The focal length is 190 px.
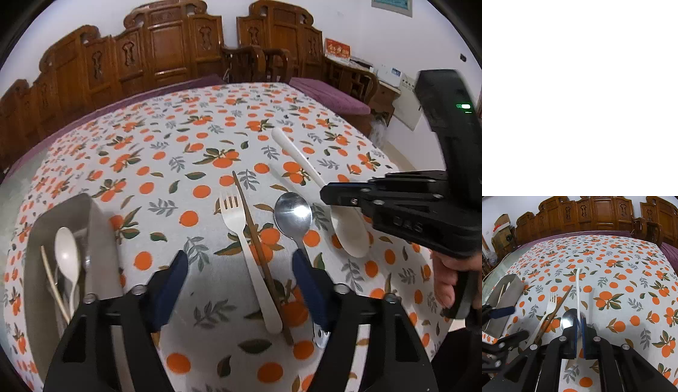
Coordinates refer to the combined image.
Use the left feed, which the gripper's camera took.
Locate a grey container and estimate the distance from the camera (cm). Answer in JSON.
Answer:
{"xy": [100, 229], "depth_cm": 13.9}

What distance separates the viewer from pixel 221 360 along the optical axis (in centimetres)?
11.1

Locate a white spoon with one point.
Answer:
(67,254)

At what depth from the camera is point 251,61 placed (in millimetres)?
590

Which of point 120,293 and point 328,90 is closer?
point 120,293

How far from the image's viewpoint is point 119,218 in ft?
0.634

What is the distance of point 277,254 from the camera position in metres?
0.174

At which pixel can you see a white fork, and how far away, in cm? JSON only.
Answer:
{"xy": [241, 223], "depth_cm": 19.4}

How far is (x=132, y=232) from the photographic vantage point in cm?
18.2

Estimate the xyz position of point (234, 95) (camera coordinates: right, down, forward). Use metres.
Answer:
(-0.017, -0.297, 0.439)

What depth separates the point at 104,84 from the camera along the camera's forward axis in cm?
72.1

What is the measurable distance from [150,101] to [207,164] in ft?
1.262

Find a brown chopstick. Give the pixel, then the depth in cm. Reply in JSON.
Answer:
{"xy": [256, 238], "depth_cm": 18.4}

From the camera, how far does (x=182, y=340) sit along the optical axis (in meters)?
0.120

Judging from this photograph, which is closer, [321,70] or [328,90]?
[328,90]

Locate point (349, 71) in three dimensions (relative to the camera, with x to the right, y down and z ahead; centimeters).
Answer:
(74.2, -91.5, 85.6)

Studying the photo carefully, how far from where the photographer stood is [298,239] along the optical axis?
7.25 inches

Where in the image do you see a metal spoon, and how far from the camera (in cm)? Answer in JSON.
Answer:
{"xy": [293, 211], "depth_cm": 18.4}

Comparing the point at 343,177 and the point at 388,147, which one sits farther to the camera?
the point at 388,147

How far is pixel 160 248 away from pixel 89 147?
34.2 cm

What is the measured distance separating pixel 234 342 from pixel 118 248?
15.3 cm

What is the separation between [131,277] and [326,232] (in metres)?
0.211
